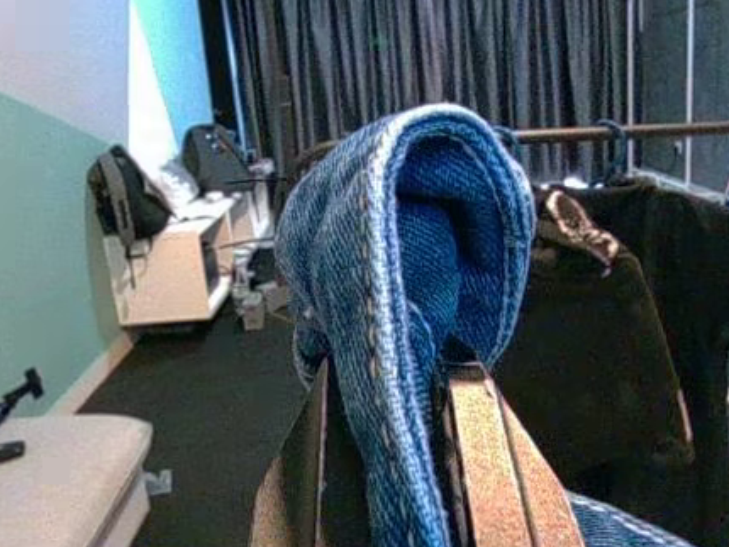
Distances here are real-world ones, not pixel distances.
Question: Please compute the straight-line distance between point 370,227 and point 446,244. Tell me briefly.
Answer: The distance separating point 370,227 and point 446,244 is roughly 1.0 inches.

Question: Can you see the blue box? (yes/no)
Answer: No

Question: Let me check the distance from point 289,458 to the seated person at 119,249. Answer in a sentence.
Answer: This image doesn't seem to have a seated person in it.

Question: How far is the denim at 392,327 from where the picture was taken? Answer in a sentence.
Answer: By my estimate, the denim at 392,327 is 2.9 inches from the camera.

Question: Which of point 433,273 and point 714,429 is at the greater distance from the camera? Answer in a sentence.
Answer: Between point 433,273 and point 714,429, the one lying at greater depth is point 714,429.

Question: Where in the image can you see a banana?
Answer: I can't spot any banana.

